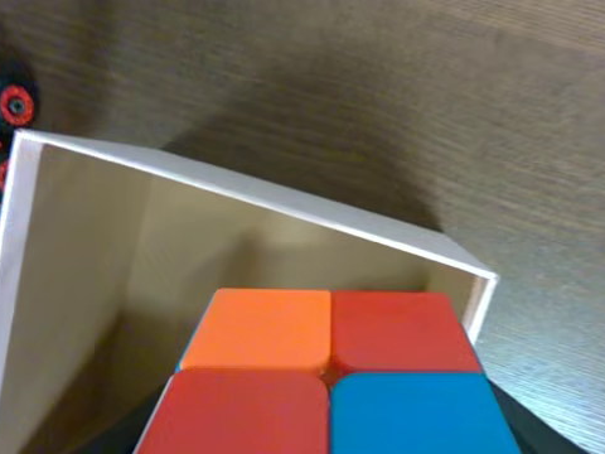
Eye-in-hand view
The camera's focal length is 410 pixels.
Q1. What's the camera depth reading for the point at (120, 71) (mm)? Roughly is fine.
A1. about 265 millimetres

Q2. What's the camera depth reading for the point at (237, 275) (mm)? Roughly is fine.
A2. about 264 millimetres

Q3. What's the camera depth reading for the point at (546, 143) (mm)? Roughly is fine.
A3. about 225 millimetres

Q4. What's the camera depth reading for the point at (18, 276) (mm)? Roughly is fine.
A4. about 183 millimetres

Q5. What's the camera depth reading for the point at (378, 144) (mm)? Roughly is fine.
A5. about 241 millimetres

